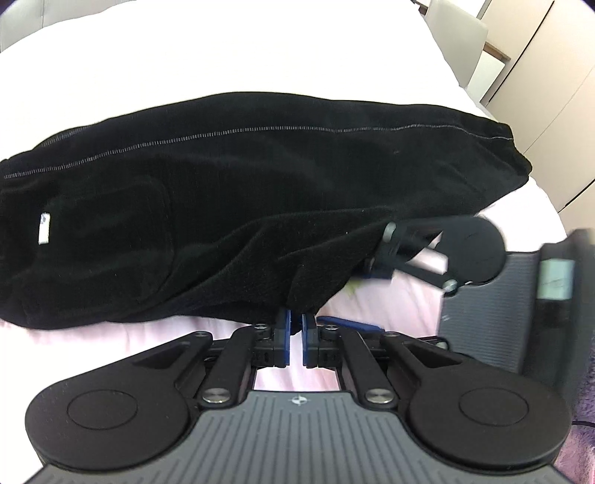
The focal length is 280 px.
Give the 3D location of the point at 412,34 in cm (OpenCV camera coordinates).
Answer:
(40.4, -74.1, 68.7)

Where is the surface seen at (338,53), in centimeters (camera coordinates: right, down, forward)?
(9.8, -45.6, 53.1)

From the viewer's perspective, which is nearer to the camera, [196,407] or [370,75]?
[196,407]

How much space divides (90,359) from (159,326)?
0.267ft

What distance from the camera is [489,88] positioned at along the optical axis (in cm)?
129.8

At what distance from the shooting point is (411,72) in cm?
56.1

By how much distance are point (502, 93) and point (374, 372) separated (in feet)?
6.798

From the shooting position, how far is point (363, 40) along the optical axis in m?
0.604

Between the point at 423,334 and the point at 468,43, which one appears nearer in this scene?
the point at 423,334

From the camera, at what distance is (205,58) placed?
0.425 meters

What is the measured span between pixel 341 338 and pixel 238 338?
0.037 meters

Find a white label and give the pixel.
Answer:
[43,228]

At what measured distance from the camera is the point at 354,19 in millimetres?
634

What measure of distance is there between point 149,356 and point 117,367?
0.014 meters

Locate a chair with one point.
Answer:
(457, 33)

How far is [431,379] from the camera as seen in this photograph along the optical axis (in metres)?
0.062

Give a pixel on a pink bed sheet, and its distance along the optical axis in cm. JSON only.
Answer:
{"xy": [372, 298], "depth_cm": 26.6}

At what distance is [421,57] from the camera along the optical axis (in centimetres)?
62.7

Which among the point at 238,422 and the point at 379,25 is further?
the point at 379,25

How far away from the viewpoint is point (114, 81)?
1.191 feet
